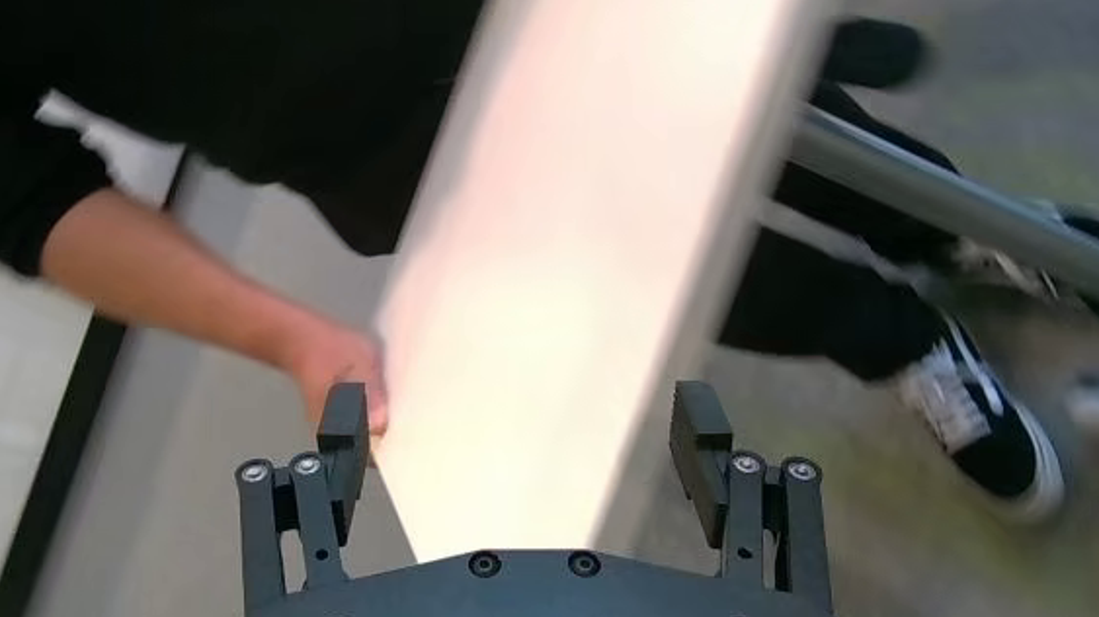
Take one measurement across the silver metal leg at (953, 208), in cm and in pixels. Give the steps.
True size ≈ 2.6 cm
Edges: (945, 229), (966, 180)
Size in pixels = √((966 − 945)² + (229 − 180)²) = 53 px
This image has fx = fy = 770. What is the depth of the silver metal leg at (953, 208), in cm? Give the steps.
Depth = focal length × true size / size in pixels = 770 × 2.6 / 53 = 37.8 cm
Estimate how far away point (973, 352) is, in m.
0.922
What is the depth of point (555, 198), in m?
0.367
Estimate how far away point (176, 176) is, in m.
1.230
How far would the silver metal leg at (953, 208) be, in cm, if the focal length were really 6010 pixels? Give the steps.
Depth = focal length × true size / size in pixels = 6010 × 2.6 / 53 = 294.8 cm
